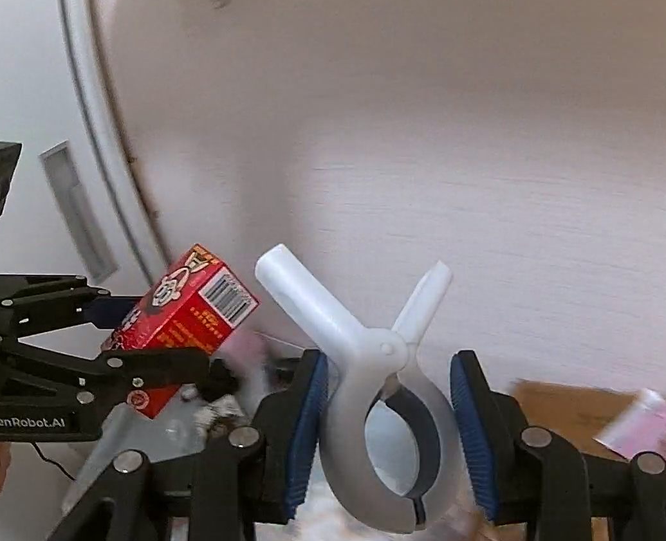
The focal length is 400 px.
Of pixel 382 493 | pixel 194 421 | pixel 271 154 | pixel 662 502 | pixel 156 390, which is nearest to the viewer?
pixel 662 502

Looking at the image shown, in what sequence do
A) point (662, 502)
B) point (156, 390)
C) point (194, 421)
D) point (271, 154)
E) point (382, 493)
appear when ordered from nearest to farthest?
point (662, 502) < point (382, 493) < point (156, 390) < point (271, 154) < point (194, 421)

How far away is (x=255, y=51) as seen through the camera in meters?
0.308

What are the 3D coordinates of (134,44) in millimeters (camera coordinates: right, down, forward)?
(-263, -277, 396)

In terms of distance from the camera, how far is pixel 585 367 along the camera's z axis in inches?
11.53

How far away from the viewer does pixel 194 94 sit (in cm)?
37.7

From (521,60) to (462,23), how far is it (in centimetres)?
4.6

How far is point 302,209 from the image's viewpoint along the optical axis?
0.372m

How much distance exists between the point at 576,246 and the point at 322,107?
0.731 feet

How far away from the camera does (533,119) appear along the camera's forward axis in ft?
0.713

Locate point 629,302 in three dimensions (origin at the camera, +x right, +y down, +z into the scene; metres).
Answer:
(0.224, 0.028, 0.239)

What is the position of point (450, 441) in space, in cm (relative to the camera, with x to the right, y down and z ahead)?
(3.4, 5.2, 10.8)

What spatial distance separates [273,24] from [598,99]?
0.260m

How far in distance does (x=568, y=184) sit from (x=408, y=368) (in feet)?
0.638

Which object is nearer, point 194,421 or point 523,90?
point 523,90

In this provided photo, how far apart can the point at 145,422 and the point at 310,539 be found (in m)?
0.285

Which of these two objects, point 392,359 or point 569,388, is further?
point 569,388

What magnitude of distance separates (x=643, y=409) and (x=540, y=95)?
0.974 feet

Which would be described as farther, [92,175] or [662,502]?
[92,175]

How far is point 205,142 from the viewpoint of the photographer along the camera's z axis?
1.310 ft

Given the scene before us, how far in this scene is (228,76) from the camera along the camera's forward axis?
33.8 cm

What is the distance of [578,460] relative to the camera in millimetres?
61

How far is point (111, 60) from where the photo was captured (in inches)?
17.24
